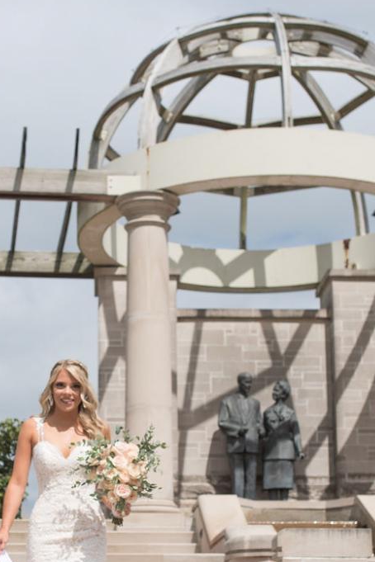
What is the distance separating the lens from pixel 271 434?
84.9 feet

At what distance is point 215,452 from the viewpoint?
26.9 m

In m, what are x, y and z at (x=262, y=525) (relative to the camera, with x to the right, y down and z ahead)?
(0.93, 3.05, 15.46)

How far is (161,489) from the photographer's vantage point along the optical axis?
65.4 ft

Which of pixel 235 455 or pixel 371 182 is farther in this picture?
pixel 235 455

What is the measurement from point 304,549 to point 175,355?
15181 mm

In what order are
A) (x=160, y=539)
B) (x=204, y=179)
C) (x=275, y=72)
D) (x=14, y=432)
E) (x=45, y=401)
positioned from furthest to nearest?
(x=14, y=432), (x=275, y=72), (x=204, y=179), (x=160, y=539), (x=45, y=401)

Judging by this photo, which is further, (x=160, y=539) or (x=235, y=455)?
(x=235, y=455)

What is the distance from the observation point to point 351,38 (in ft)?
79.4

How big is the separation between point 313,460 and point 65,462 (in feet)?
62.4

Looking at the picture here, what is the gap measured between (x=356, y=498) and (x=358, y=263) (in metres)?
10.5

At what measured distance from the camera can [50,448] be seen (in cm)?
852

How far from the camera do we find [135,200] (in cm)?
2168

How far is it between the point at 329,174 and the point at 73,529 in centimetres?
1388

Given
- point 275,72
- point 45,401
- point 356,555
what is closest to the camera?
point 45,401

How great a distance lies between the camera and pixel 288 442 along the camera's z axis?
25.8 meters

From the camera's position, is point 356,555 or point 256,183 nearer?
point 356,555

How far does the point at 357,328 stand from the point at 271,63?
7.75 metres

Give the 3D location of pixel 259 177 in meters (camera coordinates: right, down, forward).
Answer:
(1.23, -1.78, 21.39)

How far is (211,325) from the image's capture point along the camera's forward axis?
2769 centimetres

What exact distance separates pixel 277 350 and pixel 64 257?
17.1ft

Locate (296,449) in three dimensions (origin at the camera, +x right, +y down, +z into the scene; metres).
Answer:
(2.27, 3.50, 25.79)

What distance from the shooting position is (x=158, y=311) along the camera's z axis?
2113 cm
